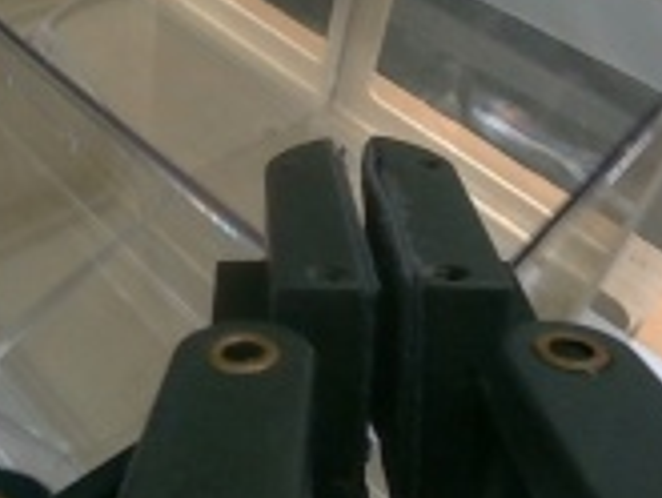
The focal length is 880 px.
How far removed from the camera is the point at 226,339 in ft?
0.243

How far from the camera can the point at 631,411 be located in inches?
2.63

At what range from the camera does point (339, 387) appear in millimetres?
82

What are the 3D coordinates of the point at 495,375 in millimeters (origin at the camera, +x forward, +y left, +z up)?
(75, -13, -10)

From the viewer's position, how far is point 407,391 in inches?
3.23

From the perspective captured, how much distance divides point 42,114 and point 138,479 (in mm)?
294

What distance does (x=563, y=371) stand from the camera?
7.1 centimetres

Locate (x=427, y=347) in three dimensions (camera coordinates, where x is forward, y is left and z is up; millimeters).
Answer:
(80, -8, -9)

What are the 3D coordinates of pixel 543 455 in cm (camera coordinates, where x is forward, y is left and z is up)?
(6.5, -1.5, -1.5)

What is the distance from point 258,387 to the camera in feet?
0.224

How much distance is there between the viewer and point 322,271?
0.271 feet

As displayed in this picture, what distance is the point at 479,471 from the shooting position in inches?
3.24

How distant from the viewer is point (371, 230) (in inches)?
3.88

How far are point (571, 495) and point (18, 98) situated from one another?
309mm
